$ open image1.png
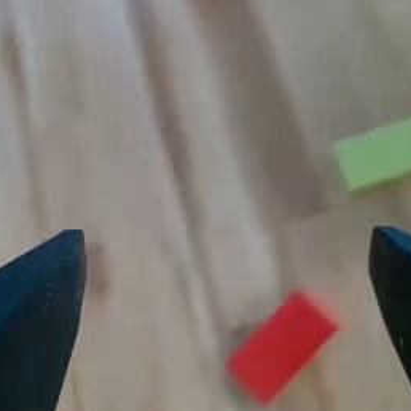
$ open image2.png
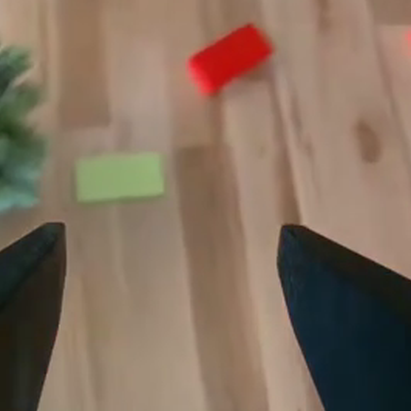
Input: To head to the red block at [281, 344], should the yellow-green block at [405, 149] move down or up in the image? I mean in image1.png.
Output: down
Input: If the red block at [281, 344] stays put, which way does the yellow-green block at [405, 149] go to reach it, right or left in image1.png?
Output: left
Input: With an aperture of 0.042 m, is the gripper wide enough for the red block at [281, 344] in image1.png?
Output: yes
